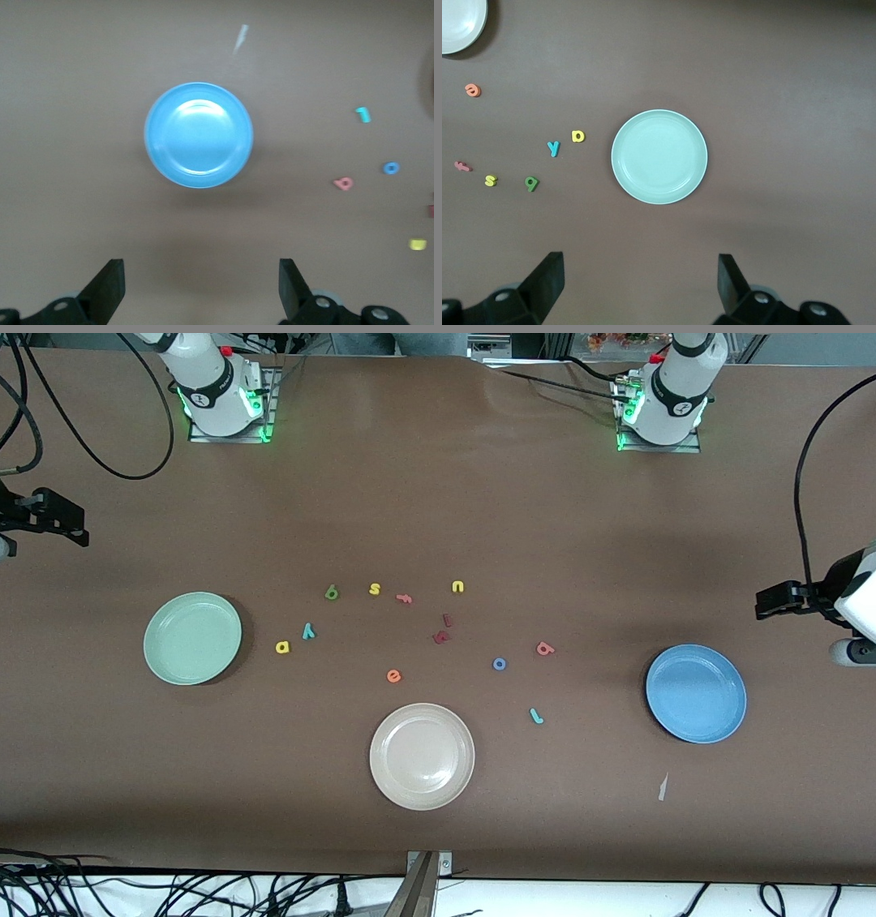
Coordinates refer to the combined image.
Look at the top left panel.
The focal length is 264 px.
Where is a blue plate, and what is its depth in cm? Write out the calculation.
Pixel: (199, 134)
Endpoints: (144, 135), (252, 135)
Size in the image = 252 - 144 = 108 px
True size ≈ 20.2 cm
Distance = focal length * true size / size in the image = 264 * 20.2 / 108 = 49.4 cm
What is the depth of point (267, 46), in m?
0.481
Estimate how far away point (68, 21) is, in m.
0.471
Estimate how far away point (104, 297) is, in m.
0.123
